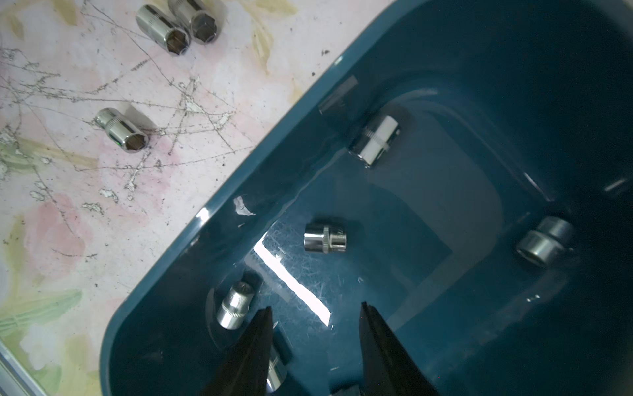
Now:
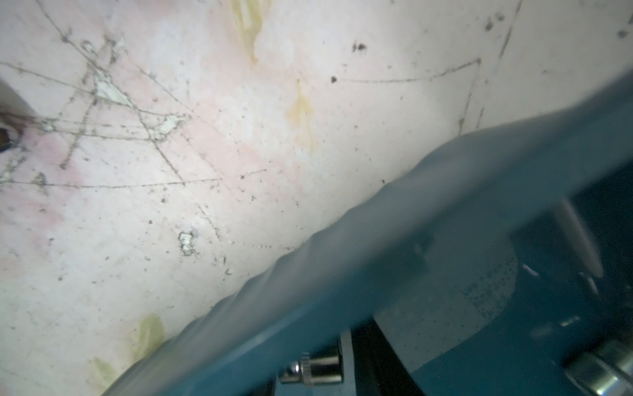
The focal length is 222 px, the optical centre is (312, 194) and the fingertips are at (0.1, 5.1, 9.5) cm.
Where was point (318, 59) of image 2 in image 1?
[303, 64]
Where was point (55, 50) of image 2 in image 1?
[166, 91]
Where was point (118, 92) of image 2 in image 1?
[197, 106]
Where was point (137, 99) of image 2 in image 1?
[207, 107]
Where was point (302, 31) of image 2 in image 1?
[292, 51]
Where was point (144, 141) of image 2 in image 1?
[211, 131]
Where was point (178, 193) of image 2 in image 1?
[231, 159]
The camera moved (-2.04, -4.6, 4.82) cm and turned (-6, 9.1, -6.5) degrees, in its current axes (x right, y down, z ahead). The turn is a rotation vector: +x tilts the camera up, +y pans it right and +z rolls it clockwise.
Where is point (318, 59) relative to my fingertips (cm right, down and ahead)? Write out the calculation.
In image 1: (303, 64)
Lens distortion: small
Without the rotation = (303, 64) rotated by (6, -9.1, 6.5) degrees = (283, 26)
Parallax in x = 283 - 318 = -35 px
Pixels from centre = 283 - 312 = -29 px
Depth = (focal length × move right - pixels from centre × move ahead) / parallax = (222 × (-2.04) - (-29) × 4.82) / (-35) = (-452.88 - (-139.78)) / (-35) = -313.1 / (-35) = 8.9 cm
Right of the camera ≈ 0.2 cm
Down from the camera ≈ -5.0 cm
Offset = (right, down, depth) - fingertips = (0.2, -5.0, 8.9) - (0.1, 5.1, 9.5) = (0.1, -10.1, -0.6) cm
Between the fingers? no
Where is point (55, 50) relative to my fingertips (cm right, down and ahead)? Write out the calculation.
In image 1: (166, 91)
Lens distortion: small
Without the rotation = (166, 91) rotated by (6, -9.1, 6.5) degrees = (114, 23)
Parallax in x = 114 - 55 = 59 px
Pixels from centre = 114 - 312 = -198 px
Depth = (focal length × move right - pixels from centre × move ahead) / parallax = (222 × (-2.04) - (-198) × 4.82) / 59 = (-452.88 - (-954.36)) / 59 = 501.48 / 59 = 8.5 cm
Right of the camera ≈ -9.9 cm
Down from the camera ≈ -5.1 cm
Offset = (right, down, depth) - fingertips = (-9.9, -5.1, 8.5) - (0.1, 5.1, 9.5) = (-10.0, -10.2, -1.0) cm
Between the fingers? no
